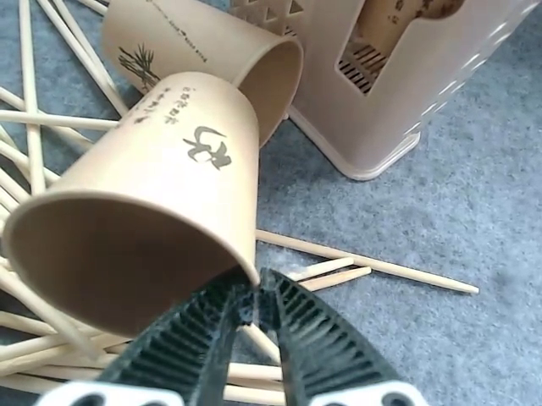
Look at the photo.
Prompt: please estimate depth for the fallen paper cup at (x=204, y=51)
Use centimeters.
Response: Somewhere near 17.0 cm.

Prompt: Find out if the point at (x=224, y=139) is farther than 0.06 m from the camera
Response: Yes.

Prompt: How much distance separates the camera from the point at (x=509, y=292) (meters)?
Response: That's 0.224 m.

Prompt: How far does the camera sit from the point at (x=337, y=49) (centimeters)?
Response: It's 18.5 cm away.

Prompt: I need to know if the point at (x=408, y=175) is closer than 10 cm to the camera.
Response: No.

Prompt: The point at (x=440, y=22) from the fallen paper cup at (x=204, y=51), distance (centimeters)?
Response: Best guess: 9.7 cm.

